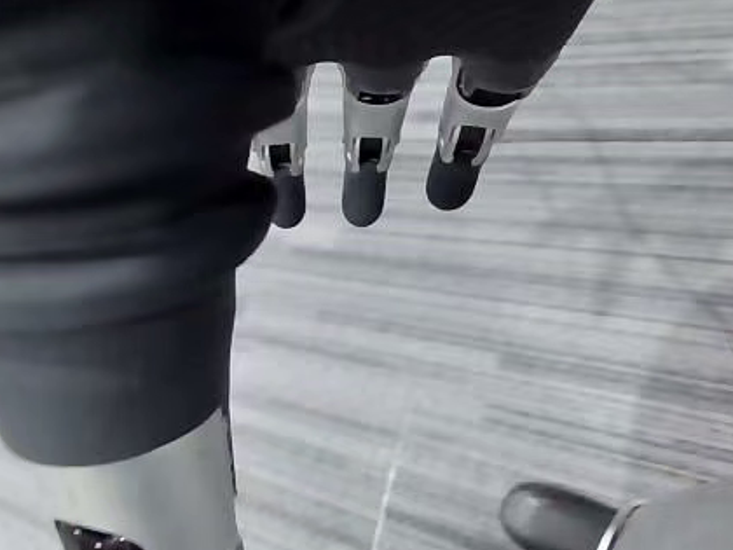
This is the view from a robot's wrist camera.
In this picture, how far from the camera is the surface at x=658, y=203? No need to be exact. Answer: 61 centimeters.
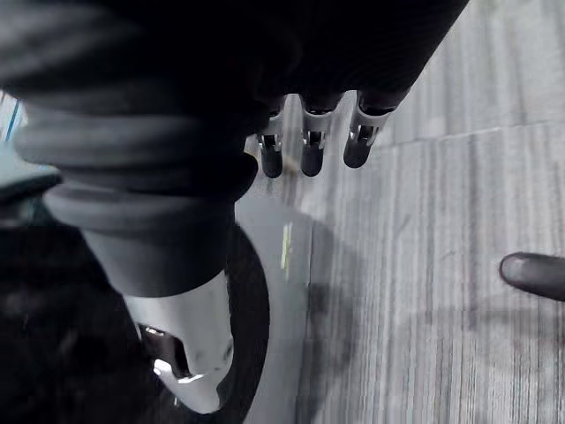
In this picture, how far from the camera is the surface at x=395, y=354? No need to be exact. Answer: 57 centimeters.
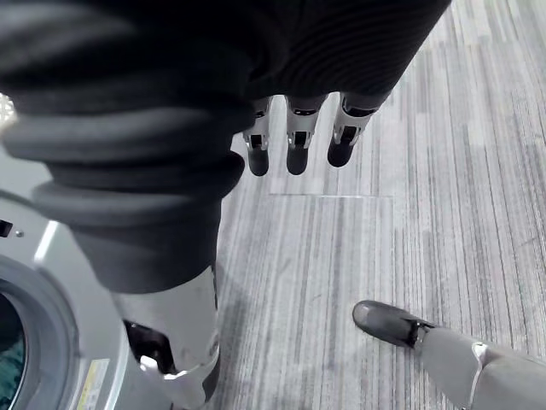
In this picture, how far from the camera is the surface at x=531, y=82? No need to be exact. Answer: 65 centimeters.
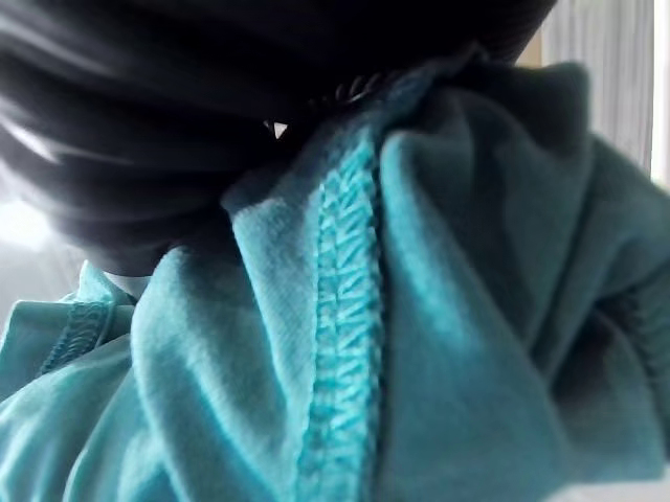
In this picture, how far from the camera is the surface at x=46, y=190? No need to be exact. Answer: 5 centimeters.
